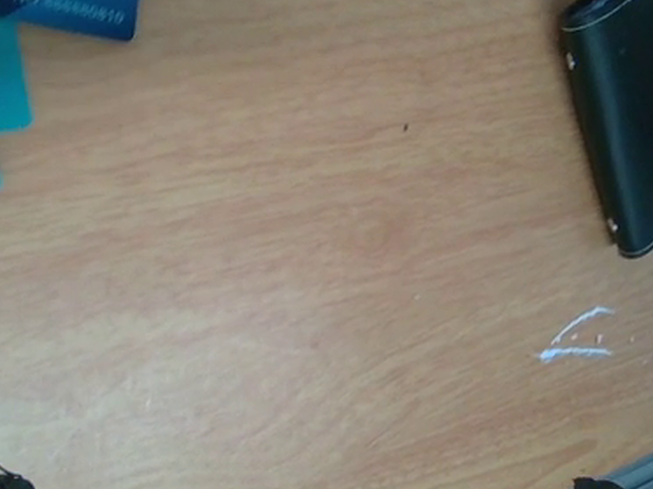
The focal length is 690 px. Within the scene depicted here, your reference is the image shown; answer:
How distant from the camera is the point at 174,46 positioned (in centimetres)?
19.4

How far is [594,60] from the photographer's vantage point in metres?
0.251

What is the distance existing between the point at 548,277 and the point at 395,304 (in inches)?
2.97

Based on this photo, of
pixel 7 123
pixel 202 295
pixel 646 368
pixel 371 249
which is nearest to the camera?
pixel 7 123

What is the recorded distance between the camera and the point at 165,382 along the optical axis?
0.210 metres

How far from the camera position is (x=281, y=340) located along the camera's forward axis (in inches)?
8.96

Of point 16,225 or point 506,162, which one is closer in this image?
point 16,225

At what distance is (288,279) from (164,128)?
63 millimetres

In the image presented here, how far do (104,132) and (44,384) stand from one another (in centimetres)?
7.4

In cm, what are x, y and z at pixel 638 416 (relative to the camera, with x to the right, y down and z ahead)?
(15.0, 8.3, 33.3)

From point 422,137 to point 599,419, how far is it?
0.169 metres

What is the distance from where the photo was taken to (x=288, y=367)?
0.231 metres

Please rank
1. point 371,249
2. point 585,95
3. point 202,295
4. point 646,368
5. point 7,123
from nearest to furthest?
point 7,123, point 202,295, point 371,249, point 585,95, point 646,368

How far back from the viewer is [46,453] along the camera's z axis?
19.5cm

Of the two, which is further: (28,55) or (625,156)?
(625,156)

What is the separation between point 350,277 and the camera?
0.777 feet

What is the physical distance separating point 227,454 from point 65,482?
0.170 feet

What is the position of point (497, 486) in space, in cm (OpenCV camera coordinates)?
(7.3, 10.4, 29.3)

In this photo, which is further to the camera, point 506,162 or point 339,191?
point 506,162

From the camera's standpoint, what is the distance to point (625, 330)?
31.6 cm

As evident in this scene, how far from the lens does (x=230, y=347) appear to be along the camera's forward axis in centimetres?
21.9

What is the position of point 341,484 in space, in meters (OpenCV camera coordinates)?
(0.005, 0.089, 0.251)

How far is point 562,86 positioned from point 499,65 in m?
0.033
